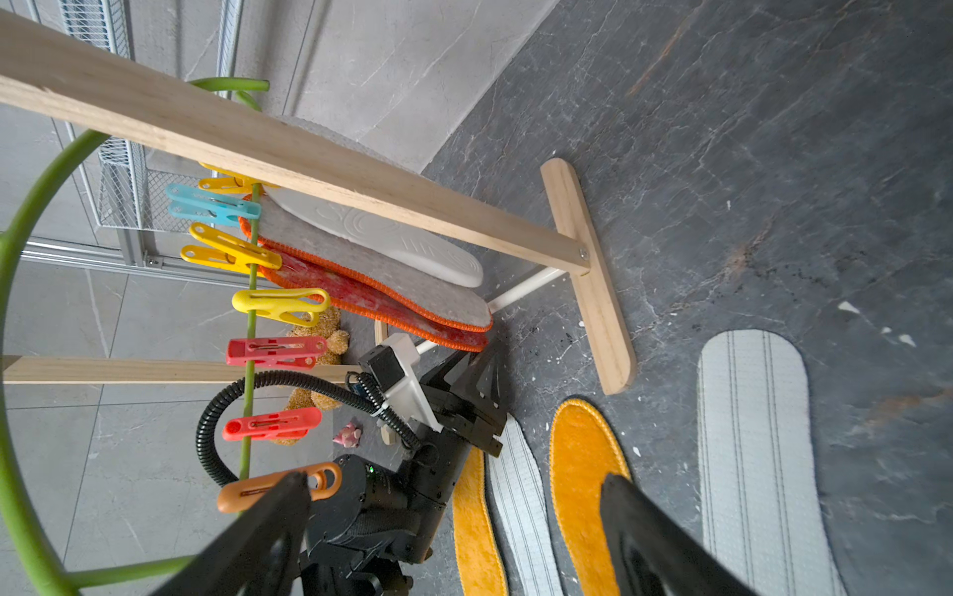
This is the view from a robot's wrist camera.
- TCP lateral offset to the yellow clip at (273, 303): 12.6 cm left
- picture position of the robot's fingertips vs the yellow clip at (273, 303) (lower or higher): lower
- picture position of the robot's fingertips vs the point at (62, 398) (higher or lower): lower
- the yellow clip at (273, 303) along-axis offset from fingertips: 13.5 cm
